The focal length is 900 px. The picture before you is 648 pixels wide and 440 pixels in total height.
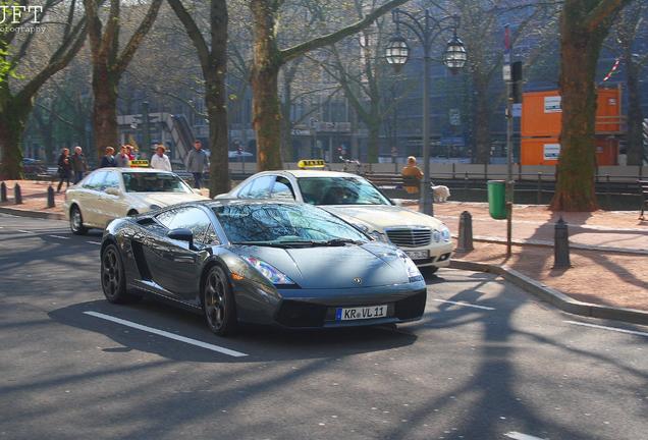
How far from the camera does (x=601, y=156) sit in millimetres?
38375

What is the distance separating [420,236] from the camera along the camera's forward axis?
43.0ft

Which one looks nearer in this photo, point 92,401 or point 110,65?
point 92,401

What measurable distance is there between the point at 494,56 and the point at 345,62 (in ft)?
36.9

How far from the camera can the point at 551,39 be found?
4409cm

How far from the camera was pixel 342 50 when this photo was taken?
5550 centimetres

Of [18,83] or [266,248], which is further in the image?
[18,83]

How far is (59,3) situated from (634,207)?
31.4 metres

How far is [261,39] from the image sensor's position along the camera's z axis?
25.3m

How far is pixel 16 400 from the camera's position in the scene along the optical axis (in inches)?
245

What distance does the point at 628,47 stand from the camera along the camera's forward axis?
1502 inches

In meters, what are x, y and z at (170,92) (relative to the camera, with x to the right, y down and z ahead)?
(-11.23, -9.36, 66.12)

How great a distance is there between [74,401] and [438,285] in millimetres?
7178

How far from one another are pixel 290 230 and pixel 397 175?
26.3 m

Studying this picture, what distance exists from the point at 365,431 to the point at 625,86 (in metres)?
66.5

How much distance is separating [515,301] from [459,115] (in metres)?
62.5

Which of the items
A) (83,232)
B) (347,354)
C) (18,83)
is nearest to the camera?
(347,354)

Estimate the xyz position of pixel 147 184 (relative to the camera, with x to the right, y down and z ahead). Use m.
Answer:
(-3.69, -0.73, 18.86)

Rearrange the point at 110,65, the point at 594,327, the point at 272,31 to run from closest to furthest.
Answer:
the point at 594,327
the point at 272,31
the point at 110,65

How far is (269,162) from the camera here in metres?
26.4

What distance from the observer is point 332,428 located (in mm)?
5543

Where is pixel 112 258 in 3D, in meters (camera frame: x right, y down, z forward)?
(-2.47, 0.45, 10.54)

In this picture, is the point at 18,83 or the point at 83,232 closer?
the point at 83,232
